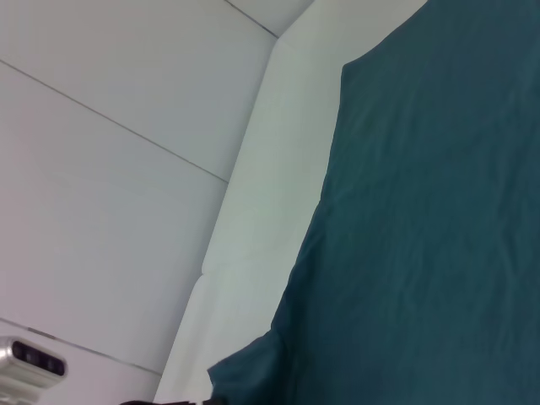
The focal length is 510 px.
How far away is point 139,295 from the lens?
2.962 ft

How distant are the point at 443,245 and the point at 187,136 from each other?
2.267ft

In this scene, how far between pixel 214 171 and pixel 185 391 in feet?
1.435

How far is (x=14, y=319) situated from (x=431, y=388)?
0.670 metres

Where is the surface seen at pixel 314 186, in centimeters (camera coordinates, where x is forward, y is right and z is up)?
(68.8, 5.3, 2.5)

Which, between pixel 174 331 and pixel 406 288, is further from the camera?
pixel 174 331

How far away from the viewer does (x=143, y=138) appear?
3.194 feet

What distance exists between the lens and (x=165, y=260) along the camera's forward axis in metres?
0.940

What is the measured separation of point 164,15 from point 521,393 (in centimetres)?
96.6

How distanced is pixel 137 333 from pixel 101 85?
1.495 feet

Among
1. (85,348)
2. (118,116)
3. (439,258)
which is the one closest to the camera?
(439,258)

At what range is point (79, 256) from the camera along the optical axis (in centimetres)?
86.6

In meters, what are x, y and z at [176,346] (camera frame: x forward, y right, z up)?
(0.872, -0.167, -0.241)

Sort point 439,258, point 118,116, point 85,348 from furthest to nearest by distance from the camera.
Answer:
point 118,116 → point 85,348 → point 439,258

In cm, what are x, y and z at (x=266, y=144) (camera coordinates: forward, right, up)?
(93.2, -1.6, 11.0)

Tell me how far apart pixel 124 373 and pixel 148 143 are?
1.358 feet

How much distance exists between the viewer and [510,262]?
0.365m

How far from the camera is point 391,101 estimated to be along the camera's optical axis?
610 millimetres

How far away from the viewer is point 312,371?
50.2 cm

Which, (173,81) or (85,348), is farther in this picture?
(173,81)

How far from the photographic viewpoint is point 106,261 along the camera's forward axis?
887 mm

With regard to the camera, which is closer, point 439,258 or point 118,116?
point 439,258

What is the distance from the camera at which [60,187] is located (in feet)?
2.874
